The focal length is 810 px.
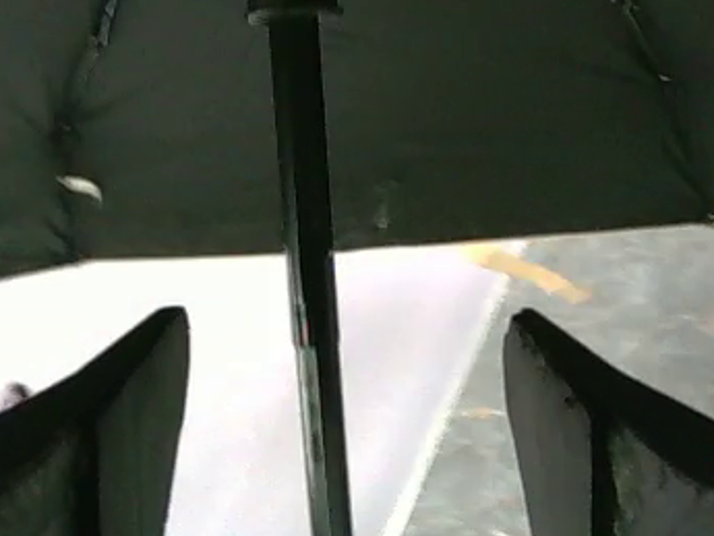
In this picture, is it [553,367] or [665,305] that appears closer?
[553,367]

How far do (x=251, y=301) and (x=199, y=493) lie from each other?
0.189m

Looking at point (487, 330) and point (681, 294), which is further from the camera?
point (487, 330)

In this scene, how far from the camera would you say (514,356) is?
0.471ft

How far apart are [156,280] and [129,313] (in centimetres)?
3.9

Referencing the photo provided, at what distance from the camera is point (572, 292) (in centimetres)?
77.4

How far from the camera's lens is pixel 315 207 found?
0.183m

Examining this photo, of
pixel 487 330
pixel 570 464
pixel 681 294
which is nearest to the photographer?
pixel 570 464

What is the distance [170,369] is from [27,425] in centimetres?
4.3

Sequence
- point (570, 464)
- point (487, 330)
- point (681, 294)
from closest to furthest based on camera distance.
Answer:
point (570, 464) → point (681, 294) → point (487, 330)

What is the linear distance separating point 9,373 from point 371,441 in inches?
14.40

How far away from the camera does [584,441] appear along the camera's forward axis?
100 mm

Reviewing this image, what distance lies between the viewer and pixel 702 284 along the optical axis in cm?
65.6

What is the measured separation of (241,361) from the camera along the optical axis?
2.616 feet

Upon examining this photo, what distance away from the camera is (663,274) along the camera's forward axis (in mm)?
693

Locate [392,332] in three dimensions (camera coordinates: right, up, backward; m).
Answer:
(0.038, -0.068, -0.877)

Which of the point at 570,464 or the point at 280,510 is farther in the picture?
the point at 280,510

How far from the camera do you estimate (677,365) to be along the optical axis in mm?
636

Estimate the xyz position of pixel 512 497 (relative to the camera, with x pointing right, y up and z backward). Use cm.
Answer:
(13.4, -19.7, -70.6)

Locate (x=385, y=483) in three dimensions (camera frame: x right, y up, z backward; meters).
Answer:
(0.030, -0.223, -0.854)

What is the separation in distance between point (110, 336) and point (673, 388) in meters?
0.480

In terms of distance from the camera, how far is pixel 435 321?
0.894 metres

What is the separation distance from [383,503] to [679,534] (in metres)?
0.803
